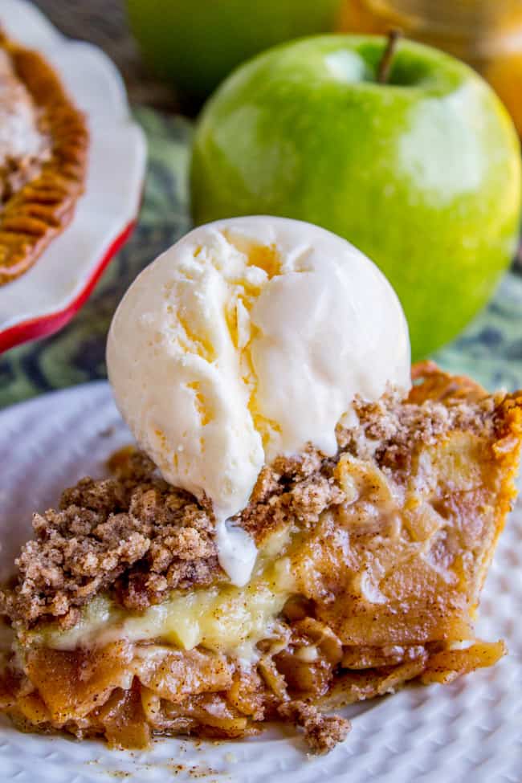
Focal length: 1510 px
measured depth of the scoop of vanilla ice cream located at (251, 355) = 27 cm
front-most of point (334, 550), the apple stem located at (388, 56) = point (334, 550)
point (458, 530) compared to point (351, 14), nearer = point (458, 530)
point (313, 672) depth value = 27 cm
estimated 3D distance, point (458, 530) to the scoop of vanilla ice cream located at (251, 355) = 5 cm
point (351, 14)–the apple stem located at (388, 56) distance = 11 cm
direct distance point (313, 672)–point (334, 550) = 2 cm
